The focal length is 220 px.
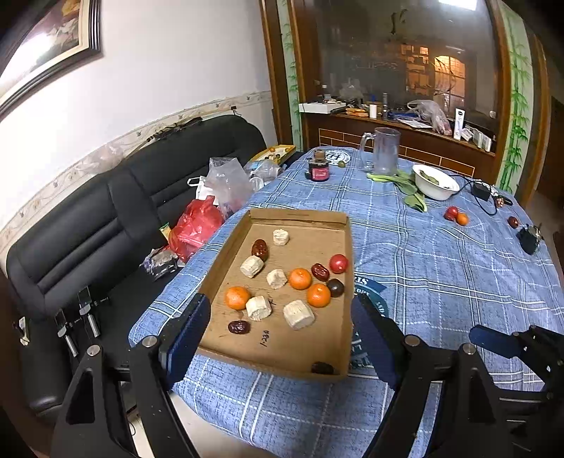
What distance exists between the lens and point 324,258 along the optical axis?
37.1 centimetres

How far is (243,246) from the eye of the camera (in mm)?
412

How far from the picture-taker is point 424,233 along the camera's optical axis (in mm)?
384

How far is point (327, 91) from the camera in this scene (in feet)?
4.110

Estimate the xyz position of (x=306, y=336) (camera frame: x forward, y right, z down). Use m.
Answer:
(0.262, 0.033, 0.130)

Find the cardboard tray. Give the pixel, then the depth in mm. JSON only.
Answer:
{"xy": [347, 225], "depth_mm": 403}

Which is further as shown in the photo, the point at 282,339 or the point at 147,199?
the point at 147,199

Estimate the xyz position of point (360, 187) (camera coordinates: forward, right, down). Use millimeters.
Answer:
(557, 217, -137)

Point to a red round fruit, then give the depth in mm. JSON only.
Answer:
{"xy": [338, 264], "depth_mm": 330}

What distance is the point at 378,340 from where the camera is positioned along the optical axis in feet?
0.246

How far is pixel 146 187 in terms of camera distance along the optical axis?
3.051 feet

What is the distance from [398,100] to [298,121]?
79.3cm

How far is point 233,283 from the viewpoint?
34.3cm

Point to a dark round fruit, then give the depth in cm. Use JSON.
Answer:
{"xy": [335, 287], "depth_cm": 30.2}

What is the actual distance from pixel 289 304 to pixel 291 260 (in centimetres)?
10.9

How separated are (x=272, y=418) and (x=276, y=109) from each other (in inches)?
66.70

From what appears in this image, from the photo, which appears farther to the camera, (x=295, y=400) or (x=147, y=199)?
(x=147, y=199)

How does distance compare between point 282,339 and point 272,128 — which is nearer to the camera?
point 282,339

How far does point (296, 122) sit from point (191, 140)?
83.0 centimetres

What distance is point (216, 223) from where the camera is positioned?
0.846m
